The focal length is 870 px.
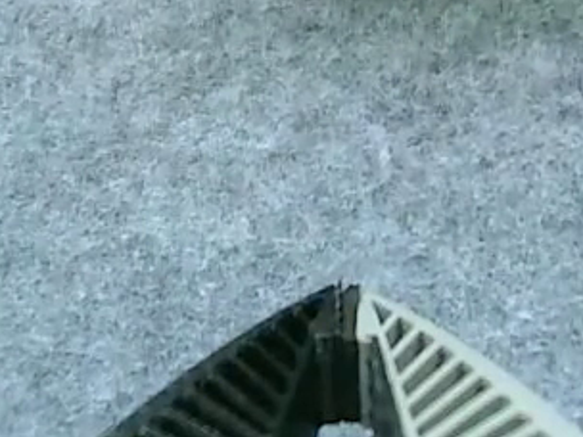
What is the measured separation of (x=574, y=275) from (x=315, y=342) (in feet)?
0.14

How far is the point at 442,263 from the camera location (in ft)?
0.44

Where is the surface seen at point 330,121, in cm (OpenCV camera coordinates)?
(0.6, -1.6, 14.1)

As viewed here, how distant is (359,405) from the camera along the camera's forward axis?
11.7 cm

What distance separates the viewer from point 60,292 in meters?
0.15

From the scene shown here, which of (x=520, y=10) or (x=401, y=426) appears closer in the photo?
(x=401, y=426)

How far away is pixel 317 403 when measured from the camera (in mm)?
115

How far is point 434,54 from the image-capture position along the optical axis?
13.8 cm

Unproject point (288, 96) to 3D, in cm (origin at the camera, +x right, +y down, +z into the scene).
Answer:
(0.0, -2.0, 14.3)

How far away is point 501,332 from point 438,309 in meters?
0.01

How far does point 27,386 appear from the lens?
5.77 inches

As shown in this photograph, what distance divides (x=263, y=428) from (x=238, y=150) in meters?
0.06

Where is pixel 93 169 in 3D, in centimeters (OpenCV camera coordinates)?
(-3.3, -0.8, 14.9)

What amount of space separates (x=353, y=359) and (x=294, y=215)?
3.2 centimetres

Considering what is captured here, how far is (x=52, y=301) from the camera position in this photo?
147mm

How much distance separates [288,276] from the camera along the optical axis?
5.48 inches

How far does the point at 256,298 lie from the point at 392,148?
32 millimetres

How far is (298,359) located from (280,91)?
5.0 centimetres

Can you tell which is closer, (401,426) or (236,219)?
(401,426)

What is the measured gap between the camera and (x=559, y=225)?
5.14 inches
